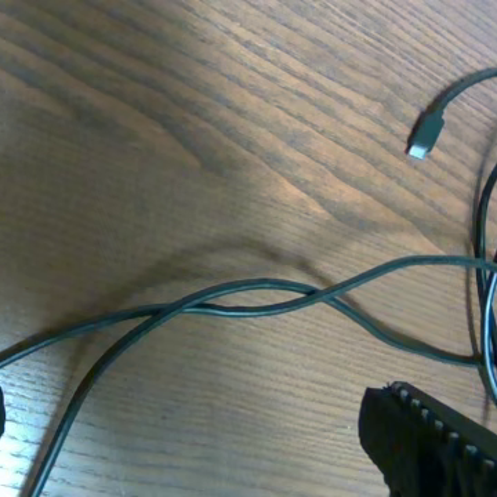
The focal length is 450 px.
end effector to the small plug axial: 18.9 centimetres
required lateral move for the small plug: right
